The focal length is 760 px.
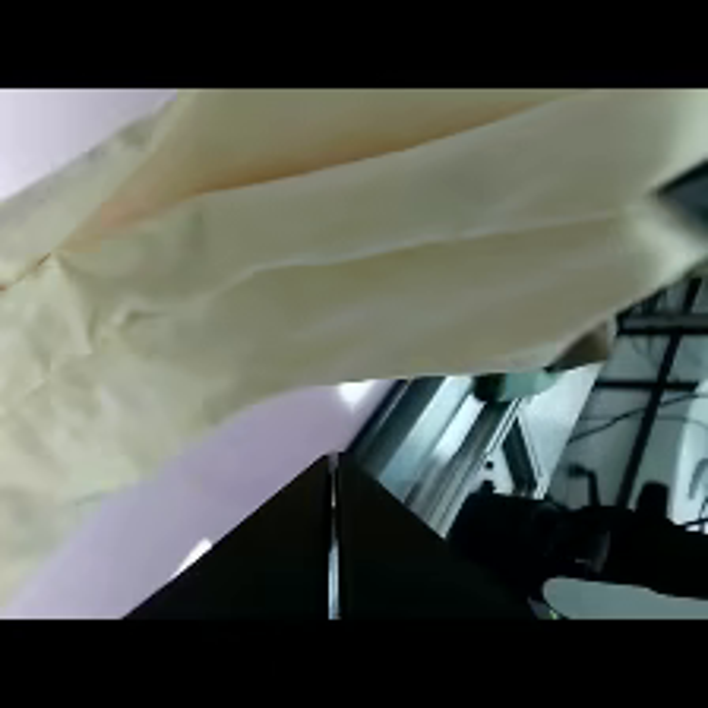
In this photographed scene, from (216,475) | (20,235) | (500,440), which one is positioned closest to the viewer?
(20,235)

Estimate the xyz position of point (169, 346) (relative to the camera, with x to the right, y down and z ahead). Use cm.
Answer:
(-9.0, -1.1, 42.3)

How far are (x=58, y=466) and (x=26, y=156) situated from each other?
0.513 ft

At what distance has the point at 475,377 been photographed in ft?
2.492

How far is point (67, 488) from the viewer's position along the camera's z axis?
1.327ft

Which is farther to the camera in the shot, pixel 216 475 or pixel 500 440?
pixel 500 440

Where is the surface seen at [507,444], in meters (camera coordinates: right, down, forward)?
(0.187, 0.082, 0.801)

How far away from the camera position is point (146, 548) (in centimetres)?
45.3

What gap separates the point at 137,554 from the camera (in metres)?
0.448

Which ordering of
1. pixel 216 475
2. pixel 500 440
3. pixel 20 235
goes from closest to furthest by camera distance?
1. pixel 20 235
2. pixel 216 475
3. pixel 500 440

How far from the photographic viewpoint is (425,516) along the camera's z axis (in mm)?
693

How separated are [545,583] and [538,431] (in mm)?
257

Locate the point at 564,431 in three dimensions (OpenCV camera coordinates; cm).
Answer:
(29.0, 8.1, 94.0)

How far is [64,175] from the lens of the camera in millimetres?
373

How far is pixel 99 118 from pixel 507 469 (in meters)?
0.572

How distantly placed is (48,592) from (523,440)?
0.549 metres

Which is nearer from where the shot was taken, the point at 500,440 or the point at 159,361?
the point at 159,361

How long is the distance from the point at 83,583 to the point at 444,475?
387 mm

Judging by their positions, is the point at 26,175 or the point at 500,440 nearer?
the point at 26,175

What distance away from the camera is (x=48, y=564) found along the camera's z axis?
40.2 centimetres

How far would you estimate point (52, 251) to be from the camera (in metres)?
0.376

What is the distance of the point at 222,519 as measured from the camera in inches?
19.74

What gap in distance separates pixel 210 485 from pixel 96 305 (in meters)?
0.151
